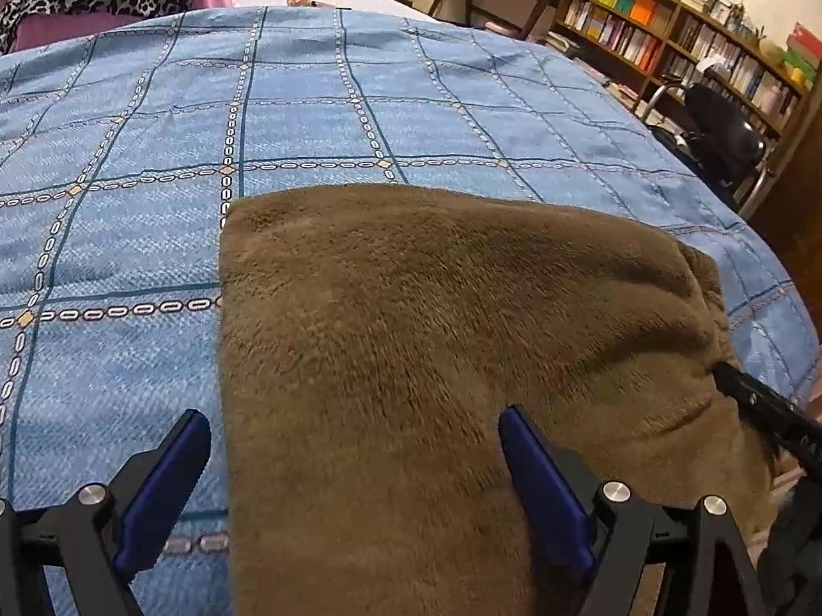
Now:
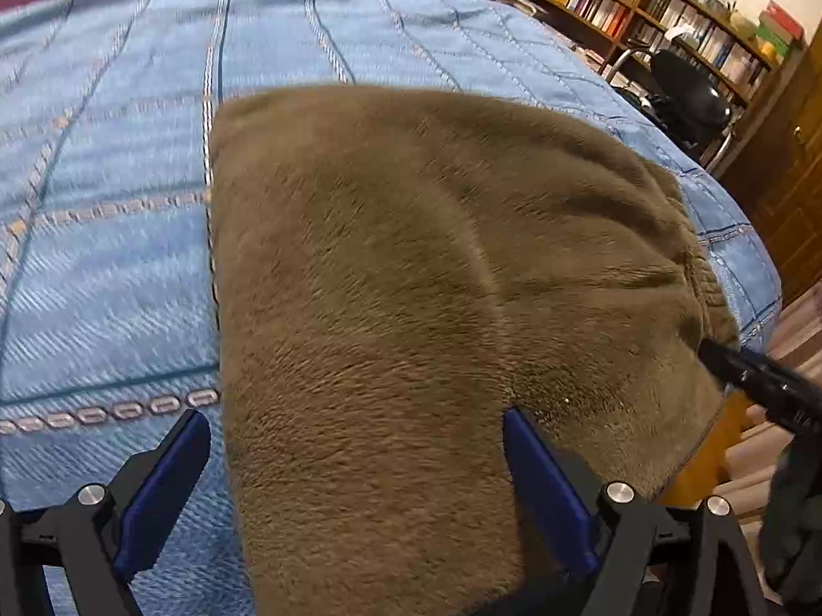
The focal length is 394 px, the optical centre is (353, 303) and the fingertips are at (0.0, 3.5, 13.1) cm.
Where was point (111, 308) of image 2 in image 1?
[119, 435]
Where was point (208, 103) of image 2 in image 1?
[228, 177]
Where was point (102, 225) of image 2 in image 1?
[110, 328]
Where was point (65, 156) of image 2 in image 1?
[74, 234]
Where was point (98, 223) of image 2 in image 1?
[106, 325]
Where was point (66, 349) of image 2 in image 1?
[75, 474]
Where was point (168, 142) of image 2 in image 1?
[182, 226]
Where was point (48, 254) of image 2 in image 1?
[55, 356]
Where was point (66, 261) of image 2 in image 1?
[74, 368]
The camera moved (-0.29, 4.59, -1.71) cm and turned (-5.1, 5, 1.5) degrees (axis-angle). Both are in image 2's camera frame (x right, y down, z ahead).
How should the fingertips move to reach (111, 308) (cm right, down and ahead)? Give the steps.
Match in image 1: (119, 435)
Lens distortion: too large to triangulate
Depth by eye ≈ 15.8 cm
Right of the camera ≈ -11.2 cm
Down from the camera ≈ 0.2 cm
From the fingertips = (right, down, depth) - fingertips = (-11.2, 0.2, 15.8) - (0.0, 3.5, 13.1) = (-11.2, -3.3, 2.7) cm
Would the fingertips close on that exact spot? no
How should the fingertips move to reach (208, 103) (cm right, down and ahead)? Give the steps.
Match in image 1: (228, 177)
Lens distortion: too large to triangulate
Depth by eye ≈ 27.4 cm
Right of the camera ≈ -11.7 cm
Down from the camera ≈ -16.2 cm
From the fingertips = (right, down, depth) - fingertips = (-11.7, -16.2, 27.4) - (0.0, 3.5, 13.1) = (-11.7, -19.7, 14.3) cm
Would the fingertips close on that exact spot? no
